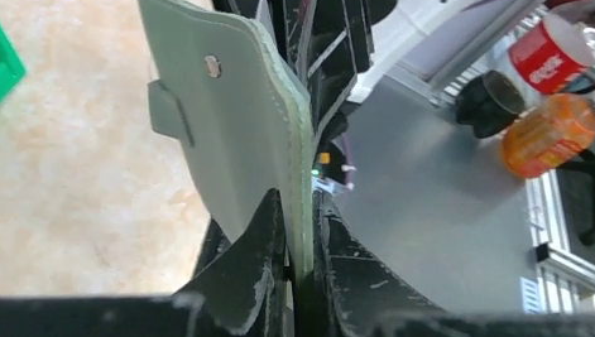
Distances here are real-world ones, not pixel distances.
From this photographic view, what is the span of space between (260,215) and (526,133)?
0.91 m

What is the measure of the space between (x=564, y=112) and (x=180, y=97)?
0.85 m

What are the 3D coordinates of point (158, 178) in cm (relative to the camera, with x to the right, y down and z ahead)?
(-15.7, 1.1, 62.0)

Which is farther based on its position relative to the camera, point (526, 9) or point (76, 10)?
point (526, 9)

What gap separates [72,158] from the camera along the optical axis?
0.58 metres

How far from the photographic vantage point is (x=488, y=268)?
81.7cm

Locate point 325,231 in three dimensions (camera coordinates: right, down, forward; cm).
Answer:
(0.6, 1.3, 11.6)

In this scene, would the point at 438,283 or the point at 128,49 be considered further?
the point at 438,283

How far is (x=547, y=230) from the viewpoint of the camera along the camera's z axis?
0.95 meters

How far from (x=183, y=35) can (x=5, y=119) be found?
0.49 m

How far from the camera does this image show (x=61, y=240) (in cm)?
53.3

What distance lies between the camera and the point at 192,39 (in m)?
0.15

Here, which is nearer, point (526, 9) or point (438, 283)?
point (438, 283)

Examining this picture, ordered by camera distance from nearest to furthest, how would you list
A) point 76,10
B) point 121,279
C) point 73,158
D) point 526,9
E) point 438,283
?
point 121,279 → point 73,158 → point 76,10 → point 438,283 → point 526,9

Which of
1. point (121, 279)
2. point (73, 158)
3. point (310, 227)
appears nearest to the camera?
point (310, 227)

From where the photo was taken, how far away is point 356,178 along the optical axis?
2.545 feet

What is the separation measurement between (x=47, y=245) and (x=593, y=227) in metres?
2.57

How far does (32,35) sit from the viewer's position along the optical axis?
62.9 centimetres

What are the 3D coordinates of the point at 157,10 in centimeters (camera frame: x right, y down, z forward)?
(-4.5, -5.0, 17.0)

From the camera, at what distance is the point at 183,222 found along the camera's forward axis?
0.61m

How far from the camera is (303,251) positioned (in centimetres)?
11.3

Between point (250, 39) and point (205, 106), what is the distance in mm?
42

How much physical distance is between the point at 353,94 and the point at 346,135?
0.620 feet
